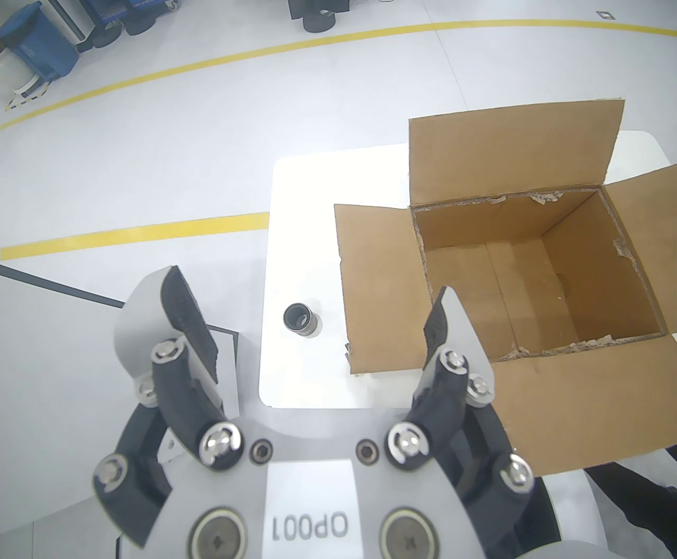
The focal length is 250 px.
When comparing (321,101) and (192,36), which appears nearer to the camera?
(321,101)

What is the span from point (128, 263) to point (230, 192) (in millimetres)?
664

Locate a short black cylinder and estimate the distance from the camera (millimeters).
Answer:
(302,319), 444 millimeters

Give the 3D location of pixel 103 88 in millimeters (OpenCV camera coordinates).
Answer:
(-1848, -1583, 1960)

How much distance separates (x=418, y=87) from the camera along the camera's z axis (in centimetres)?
152.4

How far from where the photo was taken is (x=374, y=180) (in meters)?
0.600

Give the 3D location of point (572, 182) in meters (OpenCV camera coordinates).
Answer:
(0.376, -0.139, 0.354)

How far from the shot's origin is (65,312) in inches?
16.12

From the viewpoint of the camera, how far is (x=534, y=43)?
1545 millimetres

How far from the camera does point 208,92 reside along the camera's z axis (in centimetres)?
173.7

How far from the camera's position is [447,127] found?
32.6cm

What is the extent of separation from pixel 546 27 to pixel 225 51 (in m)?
2.423

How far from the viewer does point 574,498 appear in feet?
1.955

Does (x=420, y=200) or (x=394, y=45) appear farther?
(x=394, y=45)

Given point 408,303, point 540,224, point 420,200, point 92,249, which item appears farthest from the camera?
point 92,249

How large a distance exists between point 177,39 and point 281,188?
263.5 cm

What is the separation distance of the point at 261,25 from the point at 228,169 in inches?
60.26

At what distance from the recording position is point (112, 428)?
1.488 feet
